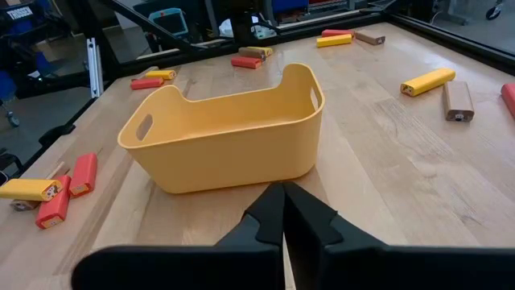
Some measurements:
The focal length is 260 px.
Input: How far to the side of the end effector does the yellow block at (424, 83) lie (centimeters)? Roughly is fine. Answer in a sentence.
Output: That's 21 centimeters to the right.
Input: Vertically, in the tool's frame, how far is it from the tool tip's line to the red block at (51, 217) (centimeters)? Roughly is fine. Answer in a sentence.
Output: Offset is 12 centimeters down.
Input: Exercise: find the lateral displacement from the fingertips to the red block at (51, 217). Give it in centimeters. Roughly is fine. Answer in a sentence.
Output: It comes to 24 centimeters to the left.
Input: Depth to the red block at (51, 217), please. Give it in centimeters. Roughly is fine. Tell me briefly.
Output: Maybe 28 centimeters.
